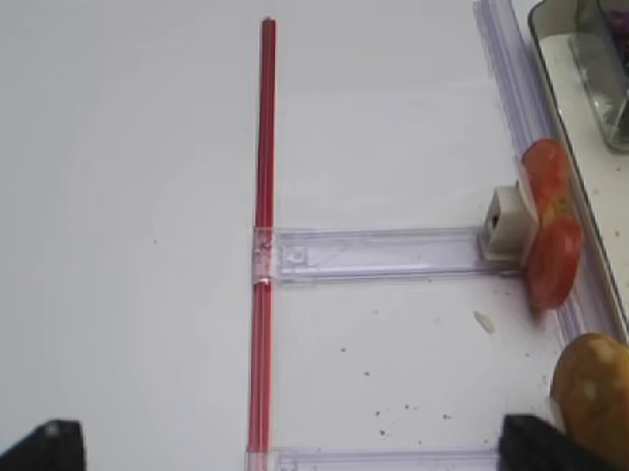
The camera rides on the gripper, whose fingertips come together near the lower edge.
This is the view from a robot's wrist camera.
Query: What is the forward (approach-axis) distance from the jaw tips to the tomato slice located at x=550, y=268 (inches)? Leave out the unit.
Result: 8.8
Query: If the gripper were to line up with the tomato slice located at x=550, y=268, would it shift left or right?
Result: right
